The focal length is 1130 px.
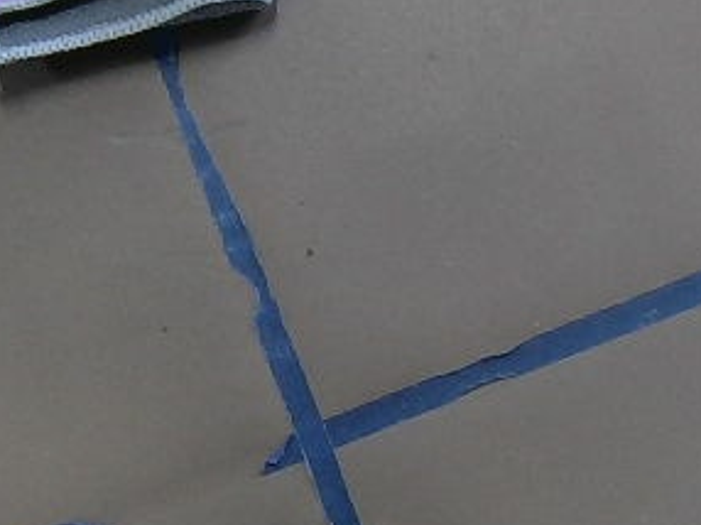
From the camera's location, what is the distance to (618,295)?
357 millimetres

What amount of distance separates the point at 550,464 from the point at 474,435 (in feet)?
0.083

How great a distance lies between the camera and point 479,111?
14.61 inches

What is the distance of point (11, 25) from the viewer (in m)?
0.387

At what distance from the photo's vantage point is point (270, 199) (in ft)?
1.237

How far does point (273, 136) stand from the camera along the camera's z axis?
0.380 metres

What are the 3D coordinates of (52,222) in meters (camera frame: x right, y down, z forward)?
(-0.101, -0.014, 0.387)

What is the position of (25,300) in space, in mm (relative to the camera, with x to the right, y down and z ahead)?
(-111, 13, 385)

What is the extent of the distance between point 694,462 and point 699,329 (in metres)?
0.041

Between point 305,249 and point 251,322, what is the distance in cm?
3.0

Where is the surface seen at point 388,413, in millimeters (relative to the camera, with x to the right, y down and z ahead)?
(12, 48, 362)

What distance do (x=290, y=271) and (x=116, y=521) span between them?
10.2cm

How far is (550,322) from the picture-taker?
1.177 feet

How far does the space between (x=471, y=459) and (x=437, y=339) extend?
0.040 m

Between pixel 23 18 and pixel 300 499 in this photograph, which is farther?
pixel 23 18

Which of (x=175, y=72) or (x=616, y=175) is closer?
(x=616, y=175)

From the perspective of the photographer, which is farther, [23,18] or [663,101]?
[23,18]

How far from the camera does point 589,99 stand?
0.366 metres

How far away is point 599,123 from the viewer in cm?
36.5

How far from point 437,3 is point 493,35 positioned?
0.070ft

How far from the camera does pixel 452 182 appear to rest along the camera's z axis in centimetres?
36.9
